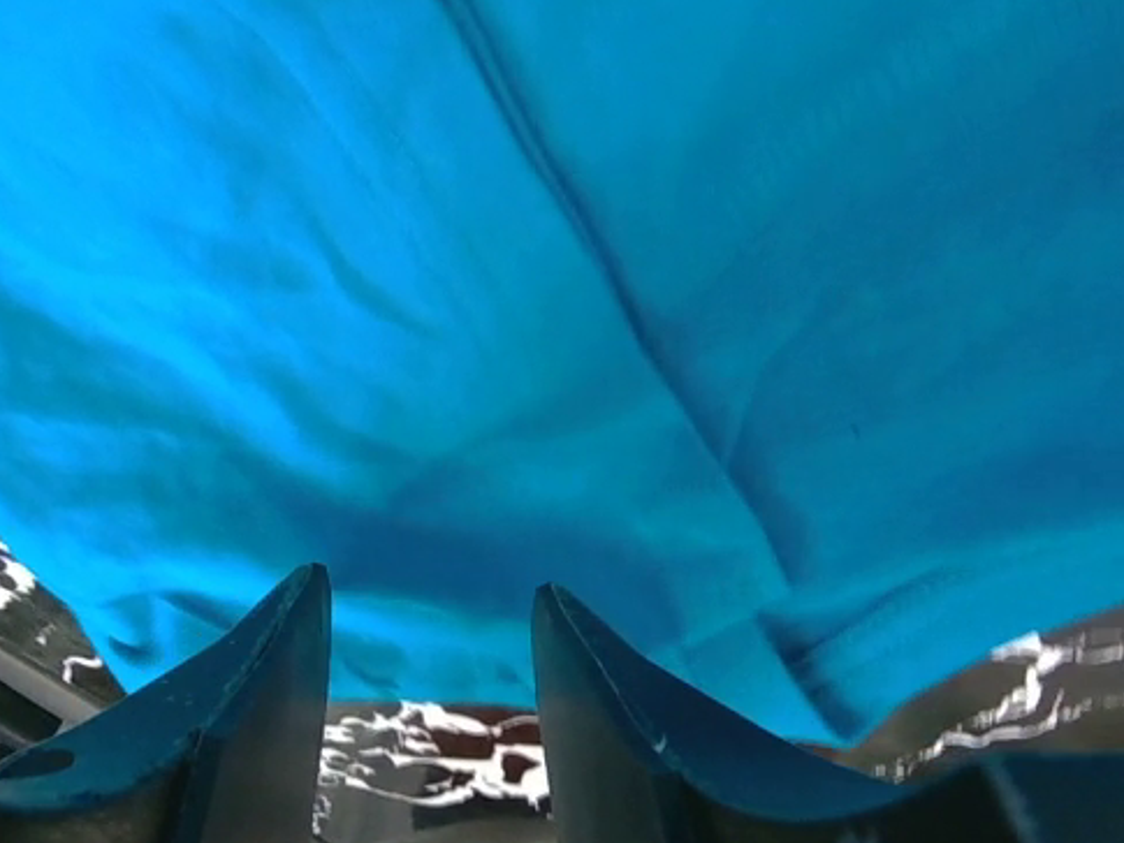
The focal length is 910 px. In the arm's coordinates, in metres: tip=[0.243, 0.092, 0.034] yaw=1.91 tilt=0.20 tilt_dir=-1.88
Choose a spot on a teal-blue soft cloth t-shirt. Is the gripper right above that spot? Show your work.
Teal-blue soft cloth t-shirt: at (689, 267)
Spot straight below the gripper: (441, 507)
Offset right in the image ≈ 0.035 m
Offset up in the image ≈ 0.051 m
Image right, in the arm's axes = (cos(yaw), sin(yaw)) = (cos(1.91), sin(1.91)) = (-0.333, 0.943)
Image up, in the arm's axes = (-sin(yaw), cos(yaw)) = (-0.943, -0.333)
Move = offset right × image right + offset up × image up = 0.035 × (-0.333, 0.943) + 0.051 × (-0.943, -0.333) = (-0.060, 0.016) m
New position = tip + move = (0.243, 0.092) + (-0.060, 0.016) = (0.183, 0.108) m
Length of the move = √((-0.060)² + 0.016²) = 0.062 m
Lined up (within 0.02 m)? 0.062 ≥ 0.02, so no
